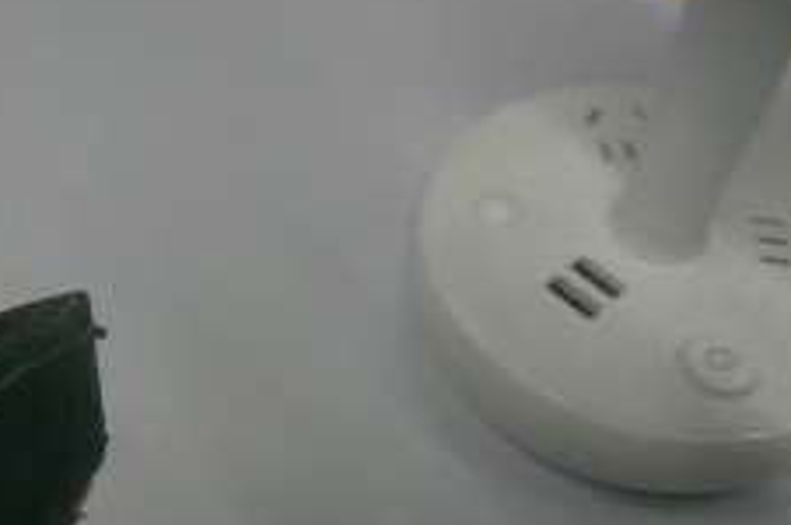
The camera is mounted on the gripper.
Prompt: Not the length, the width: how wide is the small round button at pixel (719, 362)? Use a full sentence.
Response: From the image, the width of the small round button at pixel (719, 362) is estimated at 0.015 metres.

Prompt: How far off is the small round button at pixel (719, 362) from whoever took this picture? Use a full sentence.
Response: The z-distance from the camera to the small round button at pixel (719, 362) is 0.162 metres.

